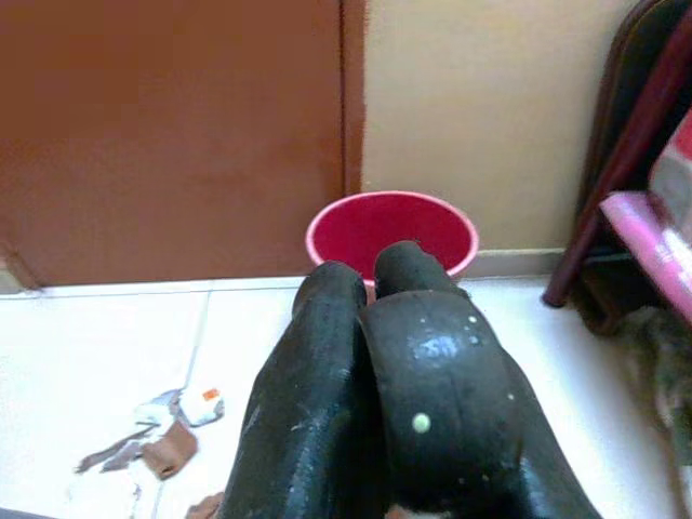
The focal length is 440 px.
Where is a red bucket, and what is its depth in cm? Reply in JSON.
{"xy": [357, 226], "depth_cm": 86.9}
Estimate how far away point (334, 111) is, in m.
0.791
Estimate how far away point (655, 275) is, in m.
0.642
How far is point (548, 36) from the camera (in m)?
0.703
